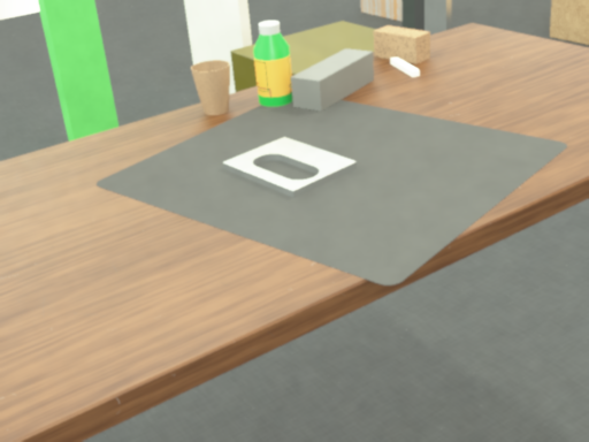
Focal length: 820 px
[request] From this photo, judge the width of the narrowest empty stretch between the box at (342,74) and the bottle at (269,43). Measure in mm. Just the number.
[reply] 16
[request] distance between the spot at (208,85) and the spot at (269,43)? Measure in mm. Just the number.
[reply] 107
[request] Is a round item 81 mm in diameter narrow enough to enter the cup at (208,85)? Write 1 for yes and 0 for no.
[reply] 0
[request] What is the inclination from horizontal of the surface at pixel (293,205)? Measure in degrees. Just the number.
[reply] 0
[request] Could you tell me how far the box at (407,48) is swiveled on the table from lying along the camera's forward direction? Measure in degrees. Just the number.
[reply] 43
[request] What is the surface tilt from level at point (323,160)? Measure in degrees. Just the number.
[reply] 0
